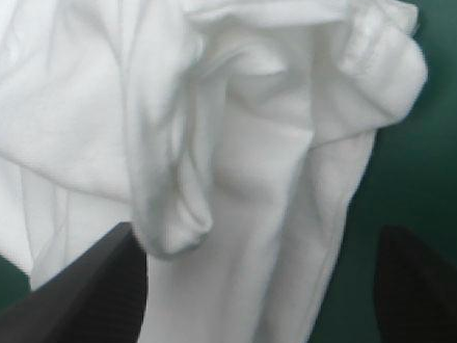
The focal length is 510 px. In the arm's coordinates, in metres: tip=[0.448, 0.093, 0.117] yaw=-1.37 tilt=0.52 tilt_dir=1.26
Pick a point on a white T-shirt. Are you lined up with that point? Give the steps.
White T-shirt: at (237, 131)
Going straight down, the gripper lands at: (309, 224)
Gap right in the picture ≈ -0.018 m
Gap up in the picture ≈ 0.028 m
Picture right, in the arm's axes = (cos(yaw), sin(yaw)) = (cos(-1.37), sin(-1.37)) = (0.199, -0.980)
Picture up, in the arm's axes = (-sin(yaw), cos(yaw)) = (0.980, 0.199)
Move = gap right × picture right + gap up × picture up = -0.018 × (0.199, -0.980) + 0.028 × (0.980, 0.199) = (0.024, 0.023) m
Target = tip + move = (0.448, 0.093) + (0.024, 0.023) = (0.472, 0.116) m
Length of the move = √(0.024² + 0.023²) = 0.033 m
Lined up (within 0.02 m)? 0.033 ≥ 0.02, so no
